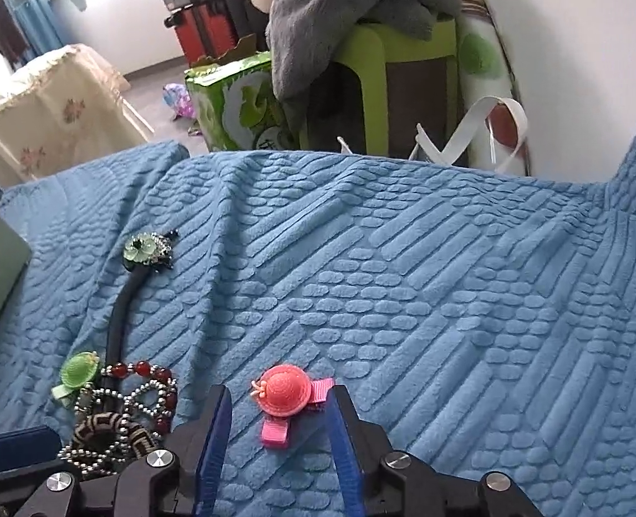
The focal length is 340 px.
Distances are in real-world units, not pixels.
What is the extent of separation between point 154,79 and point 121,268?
2124 millimetres

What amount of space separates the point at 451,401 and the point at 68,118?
2.498 feet

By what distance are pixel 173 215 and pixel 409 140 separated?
457mm

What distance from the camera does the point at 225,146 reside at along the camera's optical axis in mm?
670

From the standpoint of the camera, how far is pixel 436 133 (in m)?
0.601

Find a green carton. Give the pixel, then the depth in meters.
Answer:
(238, 98), 0.614 meters

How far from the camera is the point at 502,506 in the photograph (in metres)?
0.053

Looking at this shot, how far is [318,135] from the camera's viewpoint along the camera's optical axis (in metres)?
0.699

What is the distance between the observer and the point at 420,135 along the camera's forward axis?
469 millimetres

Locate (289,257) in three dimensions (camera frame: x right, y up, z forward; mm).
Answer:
(-16, 0, 189)

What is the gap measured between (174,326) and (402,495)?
0.143m

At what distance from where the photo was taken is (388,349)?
0.153 metres

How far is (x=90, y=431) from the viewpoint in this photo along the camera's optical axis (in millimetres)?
114

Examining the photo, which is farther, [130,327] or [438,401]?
[130,327]

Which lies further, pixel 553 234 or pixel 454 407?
pixel 553 234

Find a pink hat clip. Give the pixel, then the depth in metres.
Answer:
(285, 391), 0.133 metres

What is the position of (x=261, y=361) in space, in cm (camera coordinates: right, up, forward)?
(-2.6, -4.8, 15.3)

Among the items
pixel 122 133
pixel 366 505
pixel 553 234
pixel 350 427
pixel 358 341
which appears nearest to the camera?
pixel 366 505

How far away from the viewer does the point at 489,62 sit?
0.467m
